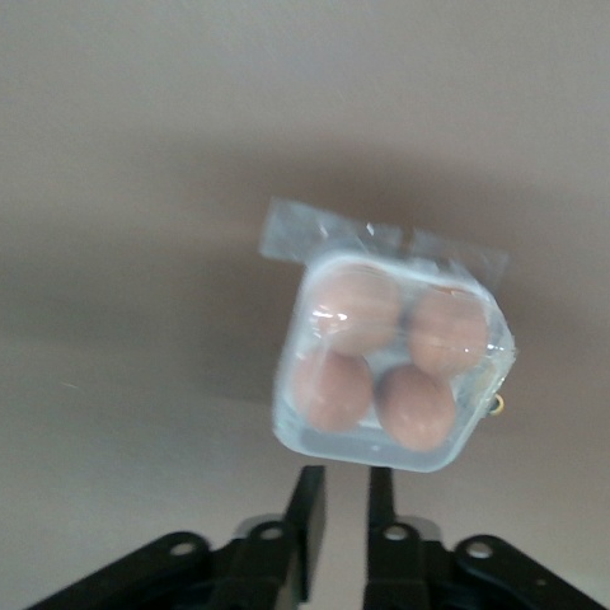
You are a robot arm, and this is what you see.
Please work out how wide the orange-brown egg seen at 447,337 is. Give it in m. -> 0.037 m
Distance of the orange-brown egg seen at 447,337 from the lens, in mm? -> 224 mm
